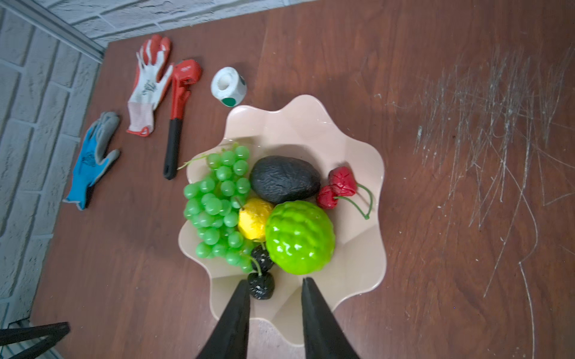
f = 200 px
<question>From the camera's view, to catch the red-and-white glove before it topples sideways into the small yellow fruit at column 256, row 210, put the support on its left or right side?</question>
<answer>right</answer>
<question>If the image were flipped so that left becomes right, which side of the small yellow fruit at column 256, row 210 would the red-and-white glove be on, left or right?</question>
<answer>right</answer>
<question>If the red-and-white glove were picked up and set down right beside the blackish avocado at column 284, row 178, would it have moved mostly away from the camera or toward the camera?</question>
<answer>toward the camera</answer>
